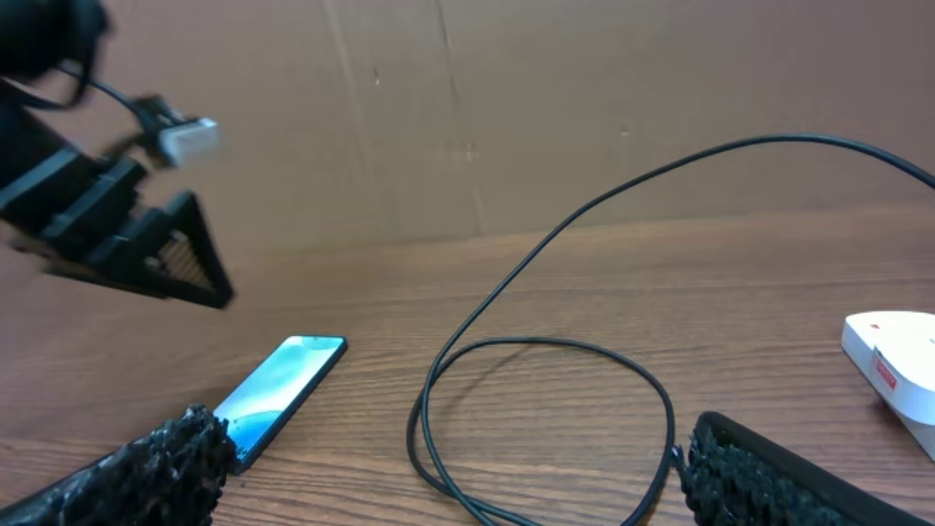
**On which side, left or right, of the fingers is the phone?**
left

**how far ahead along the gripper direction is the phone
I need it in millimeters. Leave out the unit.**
242

